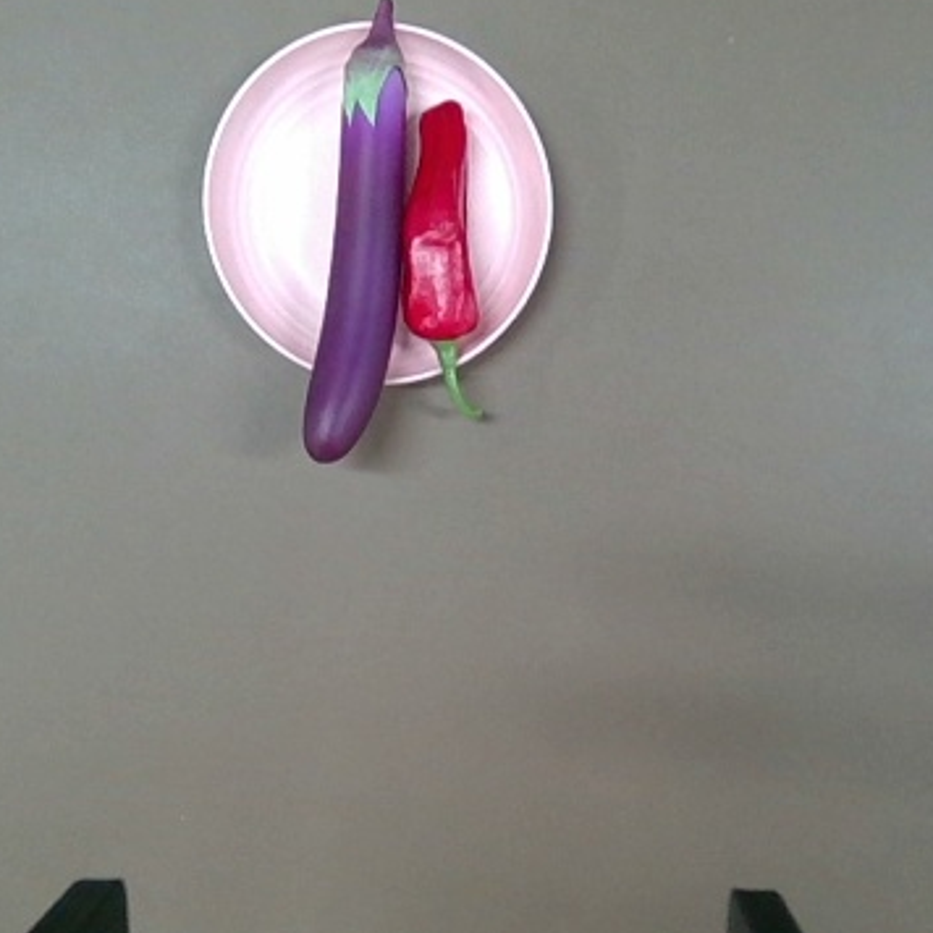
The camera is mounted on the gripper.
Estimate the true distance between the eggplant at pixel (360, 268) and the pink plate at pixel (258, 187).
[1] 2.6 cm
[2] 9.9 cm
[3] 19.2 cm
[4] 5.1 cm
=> [2] 9.9 cm
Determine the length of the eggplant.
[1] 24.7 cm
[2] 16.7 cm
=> [1] 24.7 cm
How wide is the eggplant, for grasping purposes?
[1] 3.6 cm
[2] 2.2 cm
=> [1] 3.6 cm
